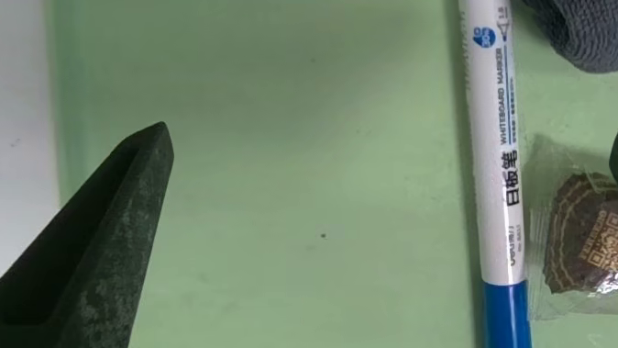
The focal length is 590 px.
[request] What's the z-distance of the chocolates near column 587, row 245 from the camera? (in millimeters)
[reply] 183
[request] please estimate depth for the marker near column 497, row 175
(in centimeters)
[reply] 19.2
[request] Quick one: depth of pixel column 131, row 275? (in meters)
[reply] 0.100
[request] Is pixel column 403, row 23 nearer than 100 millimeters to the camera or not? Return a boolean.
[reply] false
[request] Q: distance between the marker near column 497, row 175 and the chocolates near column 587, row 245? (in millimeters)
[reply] 36
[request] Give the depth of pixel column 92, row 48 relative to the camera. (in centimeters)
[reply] 20.4
